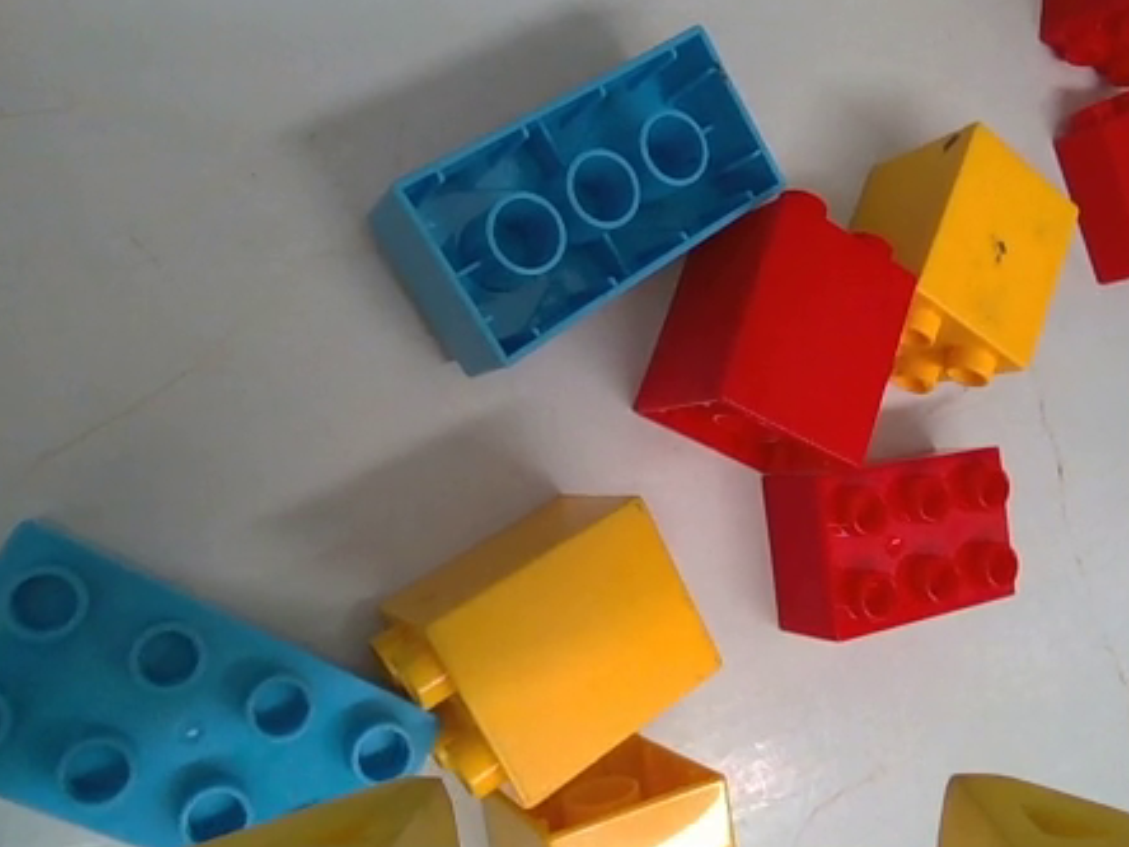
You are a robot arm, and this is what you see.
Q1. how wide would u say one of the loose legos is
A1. Around 4.3 cm

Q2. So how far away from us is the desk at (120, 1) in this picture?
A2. Around 15.0 cm

